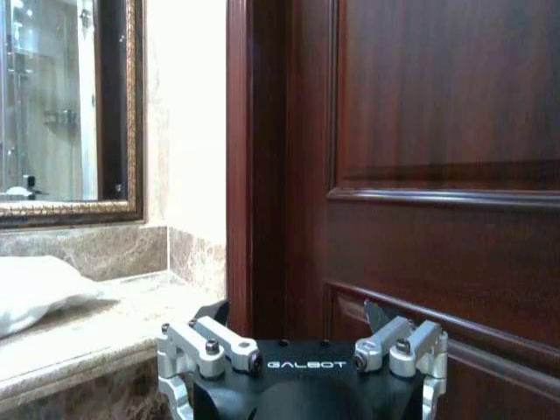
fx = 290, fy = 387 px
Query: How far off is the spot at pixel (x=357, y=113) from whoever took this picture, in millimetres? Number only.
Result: 529
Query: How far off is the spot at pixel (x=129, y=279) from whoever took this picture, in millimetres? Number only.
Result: 848
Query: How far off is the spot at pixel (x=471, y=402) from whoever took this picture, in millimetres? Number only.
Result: 403
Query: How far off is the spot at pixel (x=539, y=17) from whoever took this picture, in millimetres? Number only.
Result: 339
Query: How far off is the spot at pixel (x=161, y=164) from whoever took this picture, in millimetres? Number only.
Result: 929
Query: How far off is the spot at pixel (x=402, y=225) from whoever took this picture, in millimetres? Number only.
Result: 471
